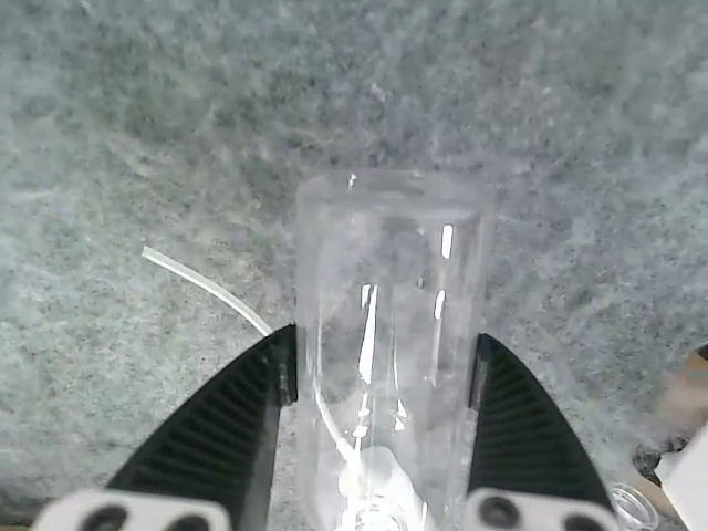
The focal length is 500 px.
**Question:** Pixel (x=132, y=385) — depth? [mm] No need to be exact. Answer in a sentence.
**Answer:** The camera is 173mm from pixel (x=132, y=385).

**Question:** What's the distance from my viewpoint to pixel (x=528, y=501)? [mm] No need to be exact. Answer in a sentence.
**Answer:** Pixel (x=528, y=501) sits about 76mm away.

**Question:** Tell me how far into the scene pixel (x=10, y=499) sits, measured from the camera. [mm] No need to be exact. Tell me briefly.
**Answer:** Roughly 198mm.

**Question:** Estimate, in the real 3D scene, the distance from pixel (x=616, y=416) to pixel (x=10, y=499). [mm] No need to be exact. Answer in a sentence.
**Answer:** It comes to 236mm.

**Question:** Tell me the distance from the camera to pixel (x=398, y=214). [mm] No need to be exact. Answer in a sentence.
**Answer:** I'd say 133mm.

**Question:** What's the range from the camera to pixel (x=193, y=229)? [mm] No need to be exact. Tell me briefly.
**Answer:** Estimated at 147mm.

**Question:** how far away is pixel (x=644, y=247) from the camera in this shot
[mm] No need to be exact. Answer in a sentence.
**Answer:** Pixel (x=644, y=247) sits about 151mm away.

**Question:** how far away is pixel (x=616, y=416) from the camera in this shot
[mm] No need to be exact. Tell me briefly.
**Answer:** 180mm from the camera.

